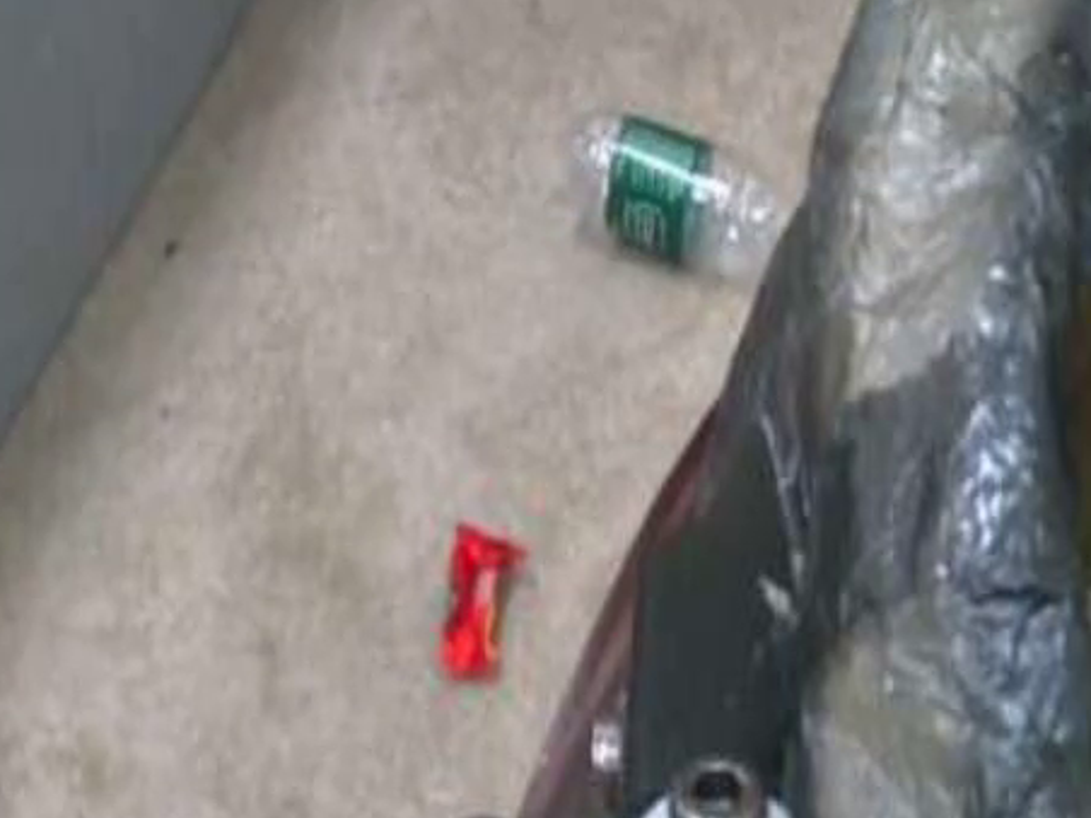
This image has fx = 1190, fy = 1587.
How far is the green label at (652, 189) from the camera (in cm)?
72.4
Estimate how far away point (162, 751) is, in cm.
56.6
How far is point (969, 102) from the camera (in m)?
0.112
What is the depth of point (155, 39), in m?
0.762
